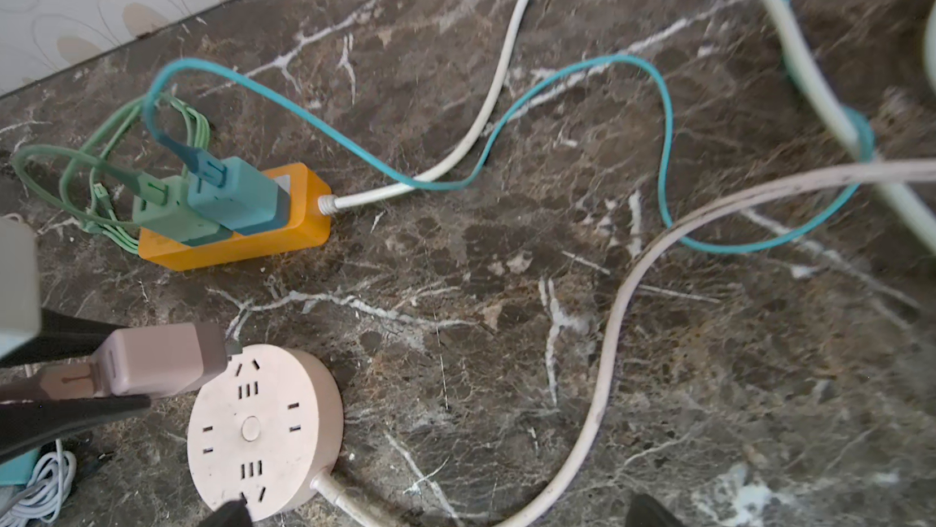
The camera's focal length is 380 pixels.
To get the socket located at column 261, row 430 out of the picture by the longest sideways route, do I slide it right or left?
right
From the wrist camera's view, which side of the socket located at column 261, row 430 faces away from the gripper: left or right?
left
